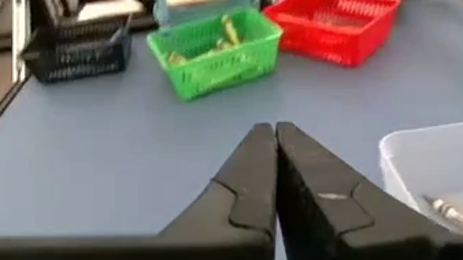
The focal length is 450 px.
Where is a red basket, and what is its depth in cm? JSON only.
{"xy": [349, 37], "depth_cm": 52.5}
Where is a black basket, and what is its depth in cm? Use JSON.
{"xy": [80, 49], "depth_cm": 61.1}
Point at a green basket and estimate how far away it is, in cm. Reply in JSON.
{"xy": [207, 74], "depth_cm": 53.2}
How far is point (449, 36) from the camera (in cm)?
59.1
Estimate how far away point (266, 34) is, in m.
0.585
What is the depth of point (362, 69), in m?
0.554
